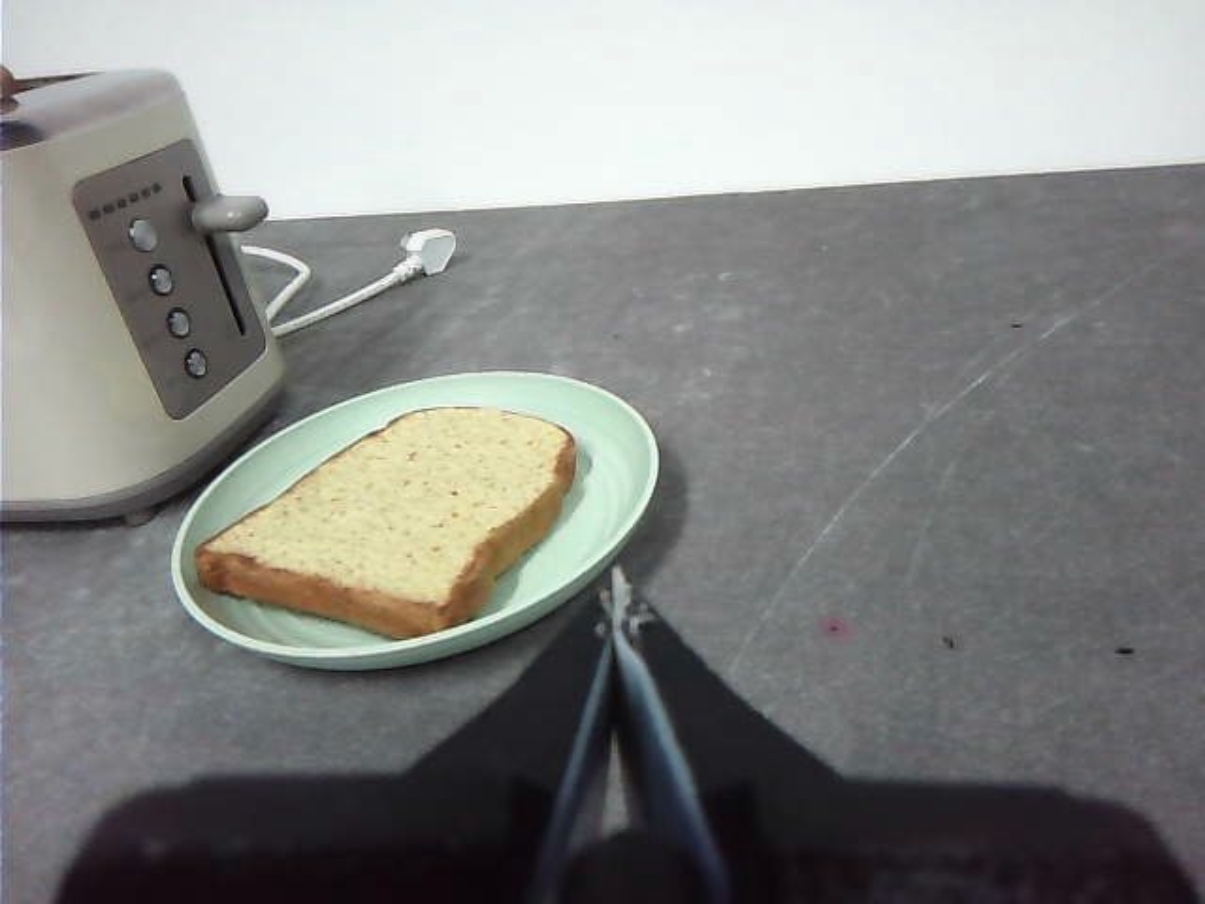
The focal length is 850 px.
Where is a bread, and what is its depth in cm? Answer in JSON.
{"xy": [390, 541], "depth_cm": 32.5}
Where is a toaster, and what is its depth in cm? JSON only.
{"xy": [144, 368], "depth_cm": 37.4}
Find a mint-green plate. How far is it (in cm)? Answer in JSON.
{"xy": [609, 498], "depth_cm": 36.5}
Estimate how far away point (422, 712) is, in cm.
28.5
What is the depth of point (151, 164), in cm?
36.9
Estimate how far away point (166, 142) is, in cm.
37.7
